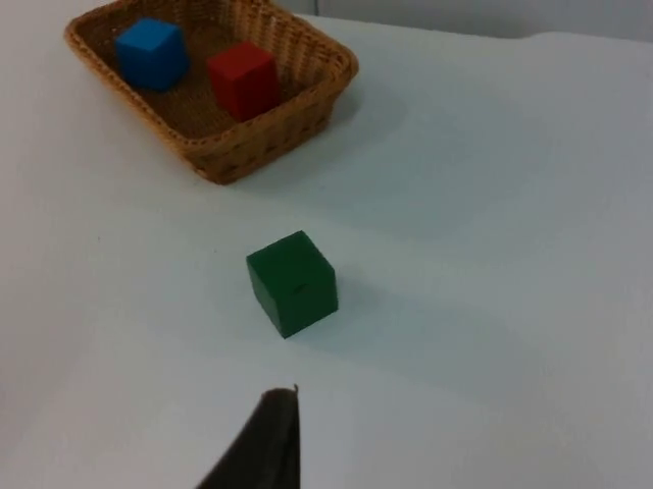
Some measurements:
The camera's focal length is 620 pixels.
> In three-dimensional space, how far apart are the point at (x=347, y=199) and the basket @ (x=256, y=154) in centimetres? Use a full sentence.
distance from the point at (x=347, y=199) to the basket @ (x=256, y=154) is roughly 9.3 cm
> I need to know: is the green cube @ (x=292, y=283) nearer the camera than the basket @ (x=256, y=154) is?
Yes
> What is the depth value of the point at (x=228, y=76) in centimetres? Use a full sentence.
From the viewpoint of this photo, the point at (x=228, y=76) is 57.8 cm away.
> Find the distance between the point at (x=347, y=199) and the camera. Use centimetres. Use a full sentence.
The point at (x=347, y=199) appears at a camera distance of 55.4 cm.
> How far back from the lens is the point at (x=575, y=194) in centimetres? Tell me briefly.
The depth at the point at (x=575, y=194) is 53.8 cm.
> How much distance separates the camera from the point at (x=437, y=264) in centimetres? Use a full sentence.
In camera coordinates, the point at (x=437, y=264) has a depth of 49.9 cm.
